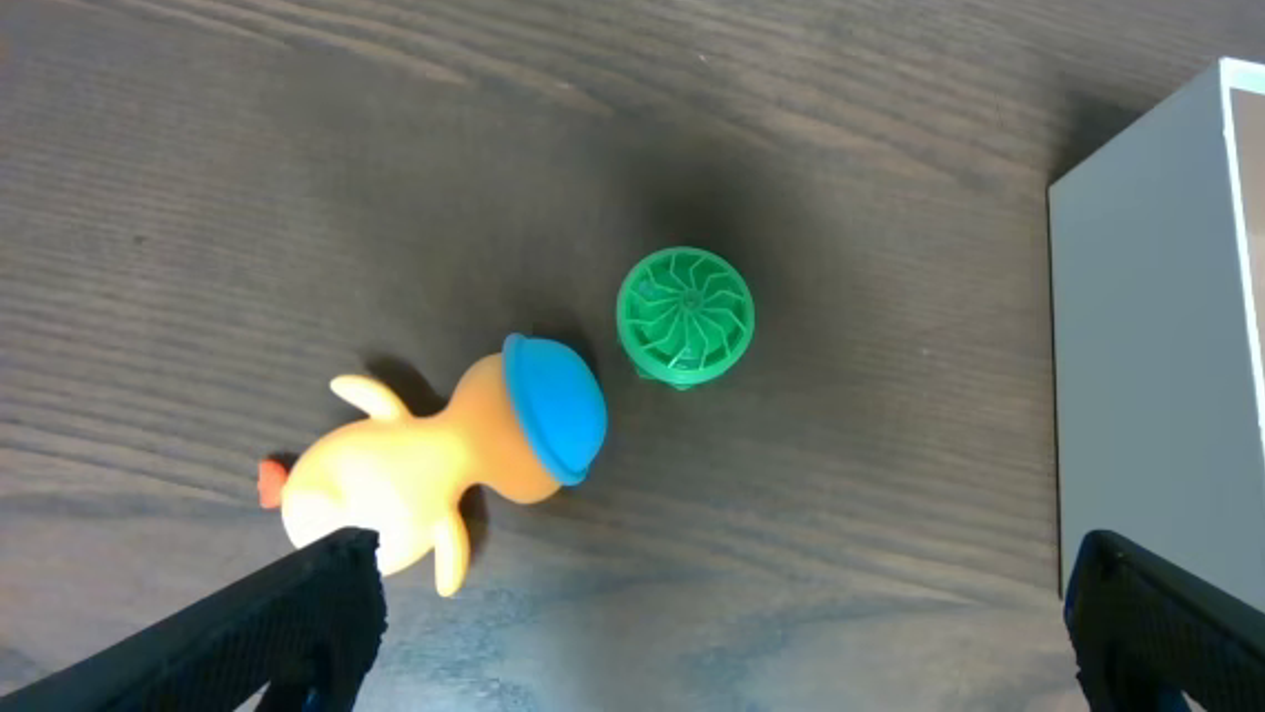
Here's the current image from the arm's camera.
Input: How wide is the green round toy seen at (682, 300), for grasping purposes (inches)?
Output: About 2.0 inches
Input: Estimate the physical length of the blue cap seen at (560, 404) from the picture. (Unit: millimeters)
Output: About 47 millimeters
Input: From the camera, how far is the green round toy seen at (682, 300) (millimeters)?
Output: About 266 millimeters
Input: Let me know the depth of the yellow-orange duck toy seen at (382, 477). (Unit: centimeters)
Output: About 21.7 centimeters
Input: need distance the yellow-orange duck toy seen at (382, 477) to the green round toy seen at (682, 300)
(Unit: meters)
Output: About 0.115 meters
